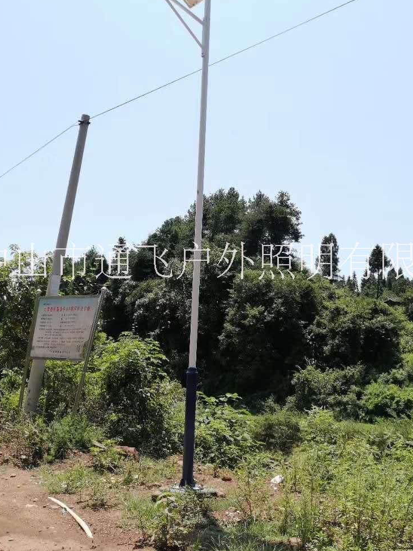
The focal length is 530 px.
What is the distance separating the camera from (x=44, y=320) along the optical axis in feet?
31.6

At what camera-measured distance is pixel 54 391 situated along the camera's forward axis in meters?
10.2

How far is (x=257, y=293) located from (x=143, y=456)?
17702 millimetres

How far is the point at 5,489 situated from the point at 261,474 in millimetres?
3023

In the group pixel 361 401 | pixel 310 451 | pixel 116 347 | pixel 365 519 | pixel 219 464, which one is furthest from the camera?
pixel 361 401

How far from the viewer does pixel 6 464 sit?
7517 millimetres

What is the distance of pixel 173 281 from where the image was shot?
28054 mm

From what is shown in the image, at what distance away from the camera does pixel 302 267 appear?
3011cm

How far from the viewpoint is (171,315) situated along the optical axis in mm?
27921

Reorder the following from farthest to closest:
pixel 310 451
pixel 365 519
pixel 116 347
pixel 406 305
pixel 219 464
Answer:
pixel 406 305, pixel 116 347, pixel 219 464, pixel 310 451, pixel 365 519

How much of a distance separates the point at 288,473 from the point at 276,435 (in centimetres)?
1075

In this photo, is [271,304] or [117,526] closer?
[117,526]

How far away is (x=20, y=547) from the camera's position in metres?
4.74

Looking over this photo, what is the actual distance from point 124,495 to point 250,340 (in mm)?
18919

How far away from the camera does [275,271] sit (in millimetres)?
26800

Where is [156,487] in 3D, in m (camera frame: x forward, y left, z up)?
(6.60, 0.60, -2.60)

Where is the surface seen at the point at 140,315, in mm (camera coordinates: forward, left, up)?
(29604, 3589, -2227)

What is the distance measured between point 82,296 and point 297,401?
15319 millimetres

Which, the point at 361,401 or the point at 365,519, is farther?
the point at 361,401

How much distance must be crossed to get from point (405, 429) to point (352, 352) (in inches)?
239

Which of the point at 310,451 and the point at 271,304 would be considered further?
the point at 271,304

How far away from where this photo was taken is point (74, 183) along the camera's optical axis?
391 inches

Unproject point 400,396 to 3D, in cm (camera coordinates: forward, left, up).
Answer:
(2049, -757, -472)
